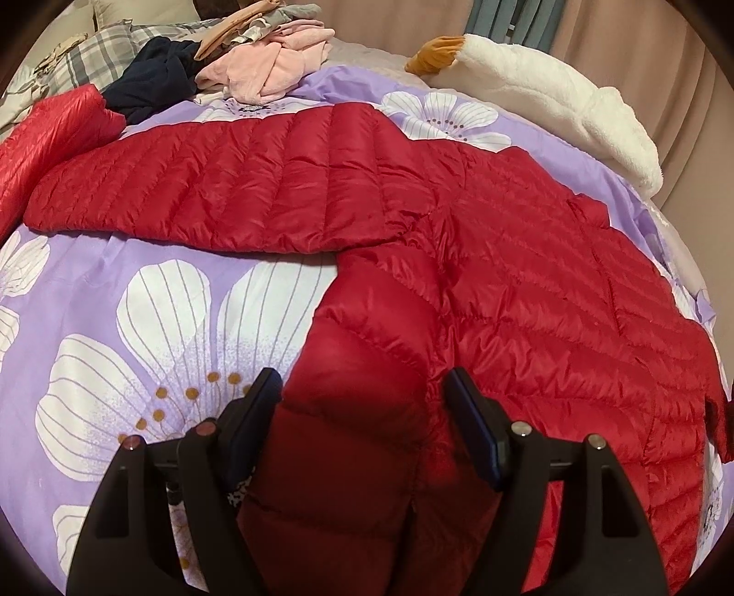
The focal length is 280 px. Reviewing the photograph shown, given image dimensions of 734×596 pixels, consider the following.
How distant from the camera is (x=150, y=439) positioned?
0.266 feet

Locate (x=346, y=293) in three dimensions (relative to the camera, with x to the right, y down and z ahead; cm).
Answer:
(-0.8, -0.3, 11.3)

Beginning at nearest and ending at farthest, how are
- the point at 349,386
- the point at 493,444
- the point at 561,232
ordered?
the point at 493,444, the point at 349,386, the point at 561,232

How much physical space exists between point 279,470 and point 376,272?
8.9 centimetres

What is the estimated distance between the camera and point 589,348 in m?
0.122

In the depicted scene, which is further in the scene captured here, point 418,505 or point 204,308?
point 204,308

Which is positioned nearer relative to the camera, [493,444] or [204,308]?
[493,444]

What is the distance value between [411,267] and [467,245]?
42 millimetres

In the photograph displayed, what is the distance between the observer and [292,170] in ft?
0.592

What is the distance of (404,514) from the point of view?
0.073 metres

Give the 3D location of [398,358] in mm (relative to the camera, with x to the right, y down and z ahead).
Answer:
(12, 22, 105)

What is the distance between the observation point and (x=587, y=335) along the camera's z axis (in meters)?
0.128

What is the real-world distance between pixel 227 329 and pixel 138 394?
5.7 centimetres

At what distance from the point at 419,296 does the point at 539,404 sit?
0.074 metres

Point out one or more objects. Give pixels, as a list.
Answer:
- white fleece garment (574, 101)

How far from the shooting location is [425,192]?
0.177 metres

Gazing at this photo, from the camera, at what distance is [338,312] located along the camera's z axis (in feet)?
0.348

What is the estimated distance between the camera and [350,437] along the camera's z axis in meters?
0.083
